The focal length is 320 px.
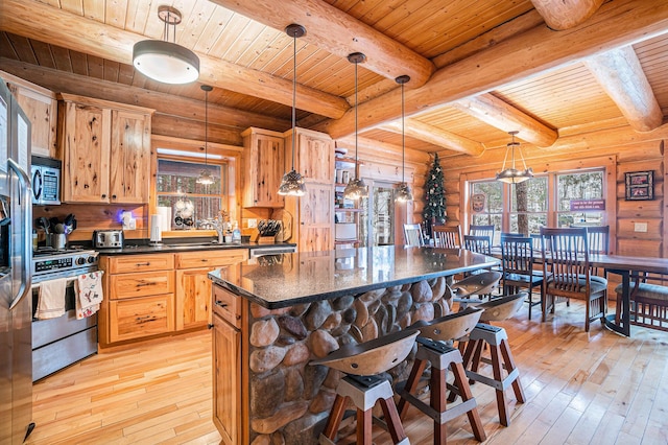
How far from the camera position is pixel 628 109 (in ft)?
12.2

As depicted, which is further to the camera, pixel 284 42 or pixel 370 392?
pixel 284 42

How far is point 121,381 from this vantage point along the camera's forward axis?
2535 millimetres

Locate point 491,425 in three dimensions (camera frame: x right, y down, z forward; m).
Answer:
(0.98, 1.27, 1.97)

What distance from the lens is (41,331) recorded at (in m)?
2.55

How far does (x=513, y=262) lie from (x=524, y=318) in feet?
2.33

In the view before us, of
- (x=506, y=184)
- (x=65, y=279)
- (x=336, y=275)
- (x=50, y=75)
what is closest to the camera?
(x=336, y=275)

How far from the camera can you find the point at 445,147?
242 inches

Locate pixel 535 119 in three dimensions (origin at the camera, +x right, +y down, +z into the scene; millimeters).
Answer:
(3140, -1599, 4914)

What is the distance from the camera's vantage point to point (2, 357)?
1.42 metres

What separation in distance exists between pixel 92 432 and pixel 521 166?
677 centimetres

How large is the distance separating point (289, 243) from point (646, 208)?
17.0ft

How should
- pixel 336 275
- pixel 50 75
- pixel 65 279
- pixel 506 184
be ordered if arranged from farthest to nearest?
1. pixel 506 184
2. pixel 50 75
3. pixel 65 279
4. pixel 336 275

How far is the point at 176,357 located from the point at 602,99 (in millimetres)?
5815

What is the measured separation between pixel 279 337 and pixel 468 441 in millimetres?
1292

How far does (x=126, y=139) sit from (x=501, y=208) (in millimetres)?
6251

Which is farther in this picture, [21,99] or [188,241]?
[188,241]

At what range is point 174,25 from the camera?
2.52 meters

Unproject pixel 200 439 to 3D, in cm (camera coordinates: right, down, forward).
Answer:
(-79, 129, 188)

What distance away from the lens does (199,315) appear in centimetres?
356

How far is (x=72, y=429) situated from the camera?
1.97 meters

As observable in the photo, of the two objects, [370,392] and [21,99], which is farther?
[21,99]

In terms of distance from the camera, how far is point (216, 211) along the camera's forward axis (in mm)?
4488
